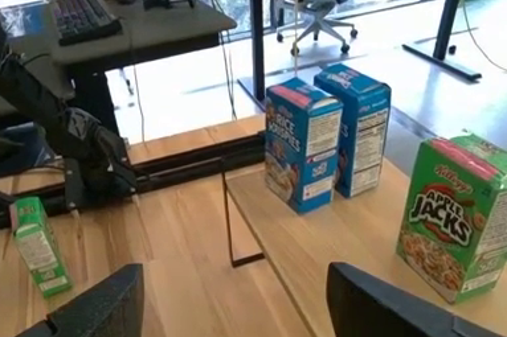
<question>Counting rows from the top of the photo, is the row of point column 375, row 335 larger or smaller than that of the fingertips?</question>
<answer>larger</answer>
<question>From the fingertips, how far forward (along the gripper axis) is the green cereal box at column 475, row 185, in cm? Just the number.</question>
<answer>18.7</answer>
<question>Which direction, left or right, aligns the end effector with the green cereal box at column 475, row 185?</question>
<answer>right</answer>
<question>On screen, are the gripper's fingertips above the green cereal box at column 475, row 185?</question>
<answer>no</answer>
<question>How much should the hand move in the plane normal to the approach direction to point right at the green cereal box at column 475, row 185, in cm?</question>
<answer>right 18.1; down 3.5</answer>
